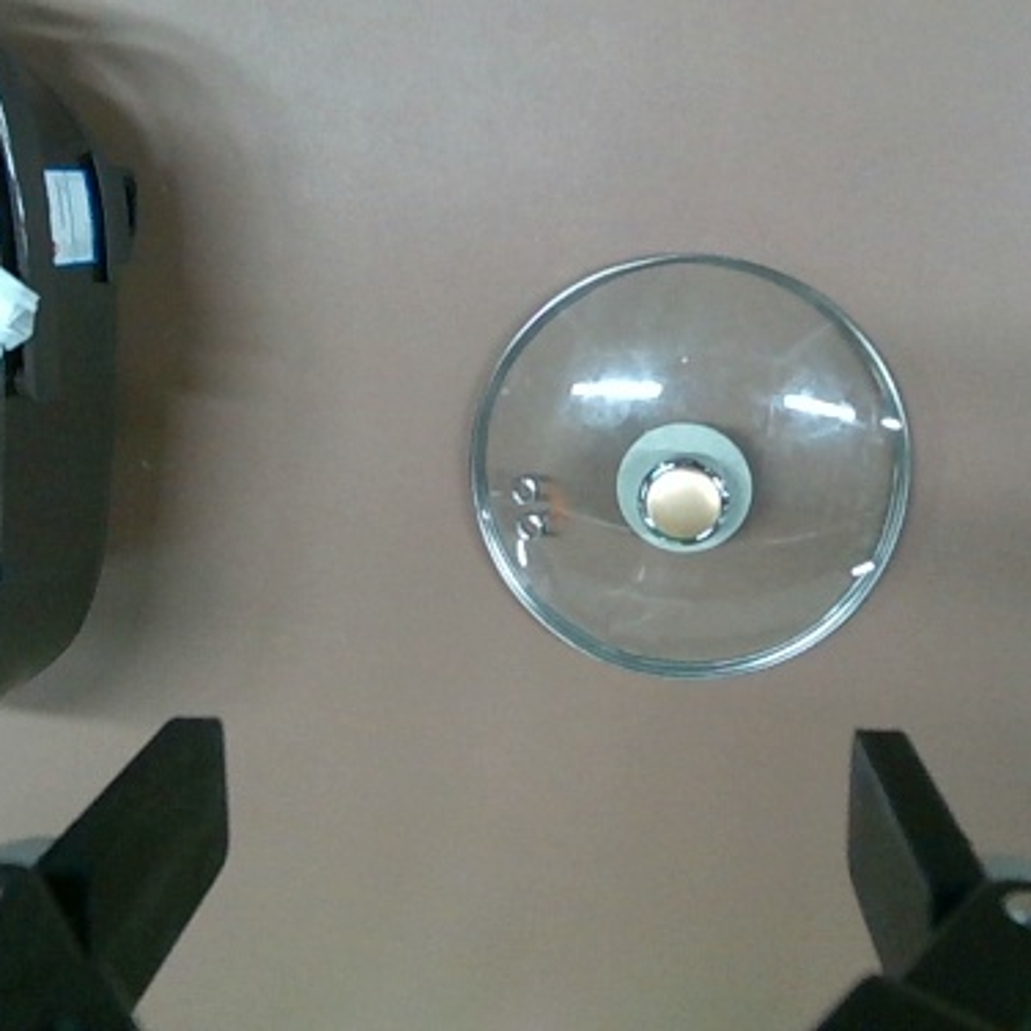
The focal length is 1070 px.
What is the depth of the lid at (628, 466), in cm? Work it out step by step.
Actual span ≈ 24.1 cm
Opposite edges: (472, 466), (908, 466)
Span in pixels = 908 - 472 = 436 px
Depth = focal length * actual span / span in pixels = 1070 * 24.1 / 436 = 59.1 cm
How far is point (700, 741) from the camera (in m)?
0.619
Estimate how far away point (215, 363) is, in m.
0.603
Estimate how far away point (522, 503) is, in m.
0.602
